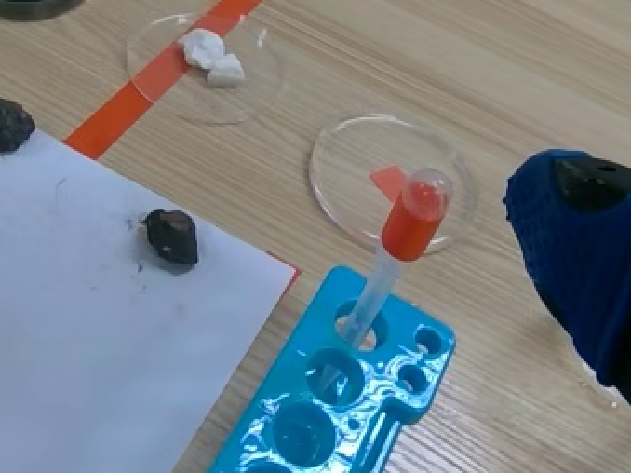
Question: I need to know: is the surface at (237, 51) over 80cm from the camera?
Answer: no

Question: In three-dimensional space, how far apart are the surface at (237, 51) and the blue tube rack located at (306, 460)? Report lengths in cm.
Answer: 27.0cm

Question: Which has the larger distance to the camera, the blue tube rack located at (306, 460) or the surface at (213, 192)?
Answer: the surface at (213, 192)

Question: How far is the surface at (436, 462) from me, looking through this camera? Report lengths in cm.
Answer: 31.4cm

